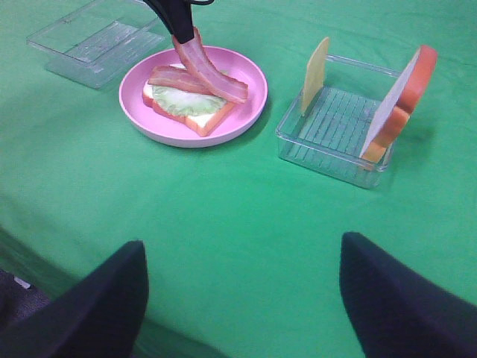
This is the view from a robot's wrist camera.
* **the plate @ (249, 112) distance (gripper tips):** 0.412 meters
